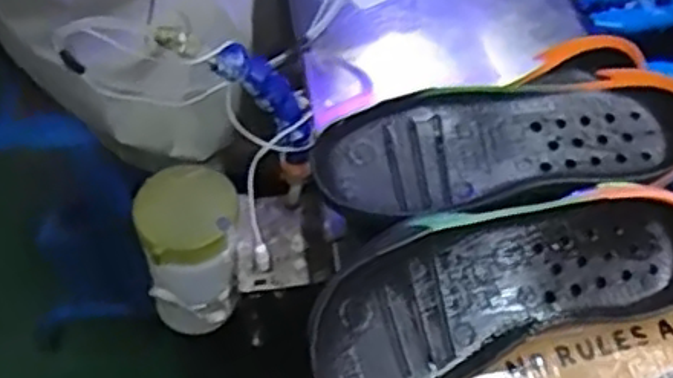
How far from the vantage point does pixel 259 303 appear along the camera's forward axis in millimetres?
651

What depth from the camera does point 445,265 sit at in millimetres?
522

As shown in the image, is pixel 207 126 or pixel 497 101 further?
pixel 207 126

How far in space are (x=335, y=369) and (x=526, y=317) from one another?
12.2cm

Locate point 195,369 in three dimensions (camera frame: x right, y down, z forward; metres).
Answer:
(-0.229, 0.292, 1.399)

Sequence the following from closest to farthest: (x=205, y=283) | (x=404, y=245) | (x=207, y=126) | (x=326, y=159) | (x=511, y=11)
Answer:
(x=404, y=245) → (x=326, y=159) → (x=205, y=283) → (x=511, y=11) → (x=207, y=126)

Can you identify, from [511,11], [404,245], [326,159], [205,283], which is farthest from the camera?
[511,11]

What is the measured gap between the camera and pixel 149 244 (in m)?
0.601

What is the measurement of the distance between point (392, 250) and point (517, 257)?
83 millimetres

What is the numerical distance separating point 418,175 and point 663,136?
0.166m

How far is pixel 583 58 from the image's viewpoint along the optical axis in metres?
0.633

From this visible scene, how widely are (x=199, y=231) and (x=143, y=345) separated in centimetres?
81.0

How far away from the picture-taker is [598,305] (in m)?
0.528

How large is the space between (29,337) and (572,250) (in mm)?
1044

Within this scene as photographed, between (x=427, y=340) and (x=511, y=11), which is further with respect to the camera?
(x=511, y=11)

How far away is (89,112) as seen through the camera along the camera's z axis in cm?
92.6

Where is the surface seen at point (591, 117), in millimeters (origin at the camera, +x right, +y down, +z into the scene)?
(173, -49, 578)

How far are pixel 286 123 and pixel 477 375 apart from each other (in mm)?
210

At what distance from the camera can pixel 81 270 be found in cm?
126.7

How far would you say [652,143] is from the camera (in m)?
0.571

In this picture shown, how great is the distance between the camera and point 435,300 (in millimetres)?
521

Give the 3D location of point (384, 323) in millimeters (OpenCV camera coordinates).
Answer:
(29, 80, 512)
